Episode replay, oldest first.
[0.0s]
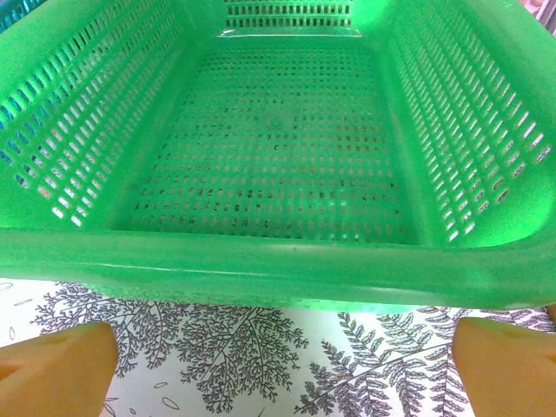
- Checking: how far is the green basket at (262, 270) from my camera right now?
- approx. 8.2 centimeters
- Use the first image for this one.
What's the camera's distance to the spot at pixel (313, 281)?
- approx. 8.1 centimeters
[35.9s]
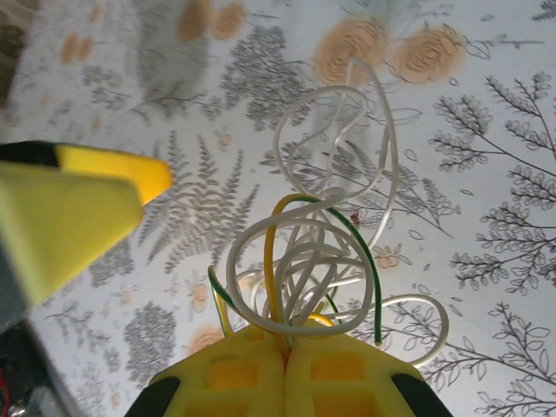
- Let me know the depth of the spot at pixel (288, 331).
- approx. 7.6 centimeters
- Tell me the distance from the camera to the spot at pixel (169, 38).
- approx. 27.7 centimeters
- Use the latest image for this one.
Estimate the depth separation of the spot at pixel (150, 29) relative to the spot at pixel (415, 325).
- approx. 15.1 centimeters
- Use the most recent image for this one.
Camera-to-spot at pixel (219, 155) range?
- approx. 22.5 centimeters
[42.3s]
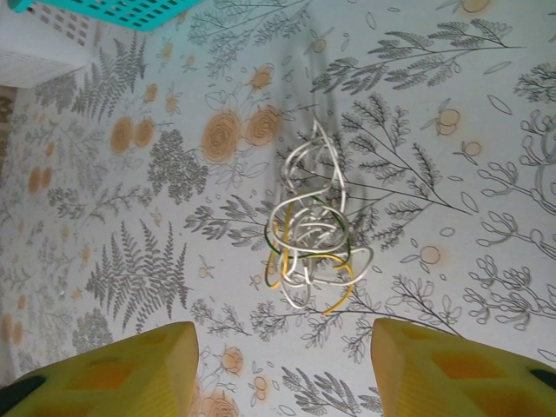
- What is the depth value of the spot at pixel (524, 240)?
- approx. 14.5 centimeters
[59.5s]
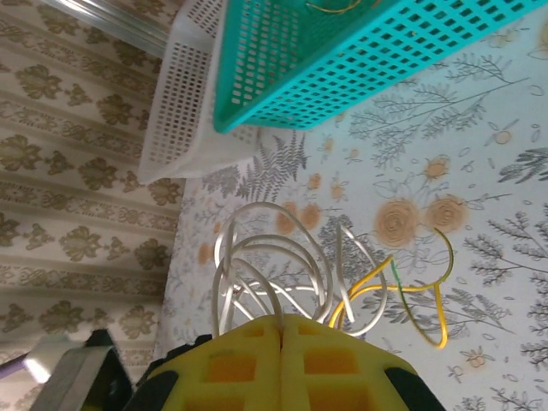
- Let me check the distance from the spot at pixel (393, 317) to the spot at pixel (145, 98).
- approx. 68.9 centimeters
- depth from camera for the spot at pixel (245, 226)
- approx. 46.8 centimeters
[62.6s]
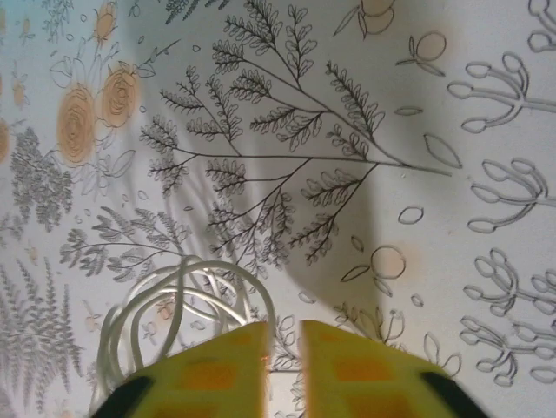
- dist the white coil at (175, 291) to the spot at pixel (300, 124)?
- approx. 8.2 centimeters
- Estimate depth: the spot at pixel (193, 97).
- approx. 12.8 centimeters
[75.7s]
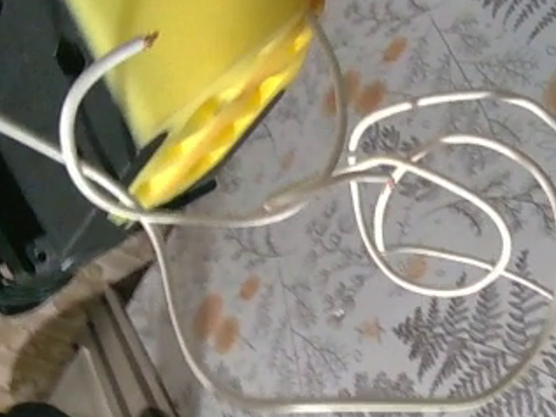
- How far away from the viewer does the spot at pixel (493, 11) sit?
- approx. 42.6 centimeters
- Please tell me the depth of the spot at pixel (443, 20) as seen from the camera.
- approx. 46.6 centimeters
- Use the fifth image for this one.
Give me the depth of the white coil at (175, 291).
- approx. 13.5 centimeters
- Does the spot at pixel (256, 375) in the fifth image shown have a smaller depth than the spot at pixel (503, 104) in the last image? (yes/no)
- yes
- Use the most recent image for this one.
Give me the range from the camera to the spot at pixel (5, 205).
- approx. 15.0 centimeters
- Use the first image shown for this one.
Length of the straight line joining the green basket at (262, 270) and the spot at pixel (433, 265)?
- approx. 4.1 centimeters
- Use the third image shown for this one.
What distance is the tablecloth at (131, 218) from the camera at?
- approx. 31.7 centimeters
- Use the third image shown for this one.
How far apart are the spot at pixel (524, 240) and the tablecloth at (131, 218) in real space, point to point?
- approx. 29.9 centimeters
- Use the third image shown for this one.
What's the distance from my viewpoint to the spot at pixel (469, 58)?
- approx. 16.8 centimeters
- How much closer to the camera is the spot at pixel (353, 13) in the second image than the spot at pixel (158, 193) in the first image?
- 4.3 centimeters
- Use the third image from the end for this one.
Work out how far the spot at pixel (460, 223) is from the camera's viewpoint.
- approx. 23.5 centimeters
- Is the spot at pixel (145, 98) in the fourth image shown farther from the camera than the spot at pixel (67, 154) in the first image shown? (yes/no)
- yes
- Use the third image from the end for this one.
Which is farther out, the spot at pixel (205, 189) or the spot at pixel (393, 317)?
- the spot at pixel (205, 189)
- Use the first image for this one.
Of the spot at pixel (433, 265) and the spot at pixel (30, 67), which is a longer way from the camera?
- the spot at pixel (30, 67)
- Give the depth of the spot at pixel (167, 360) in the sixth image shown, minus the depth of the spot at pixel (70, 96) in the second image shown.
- 20.5 centimeters
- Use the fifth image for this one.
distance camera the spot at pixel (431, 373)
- approx. 6.4 centimeters
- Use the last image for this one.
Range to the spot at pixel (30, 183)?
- approx. 13.4 centimeters
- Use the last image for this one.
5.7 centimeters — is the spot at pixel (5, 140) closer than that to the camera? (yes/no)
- no
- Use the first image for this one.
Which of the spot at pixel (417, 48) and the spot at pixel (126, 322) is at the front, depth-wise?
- the spot at pixel (126, 322)
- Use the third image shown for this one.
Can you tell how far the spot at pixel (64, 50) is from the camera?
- approx. 37.4 centimeters
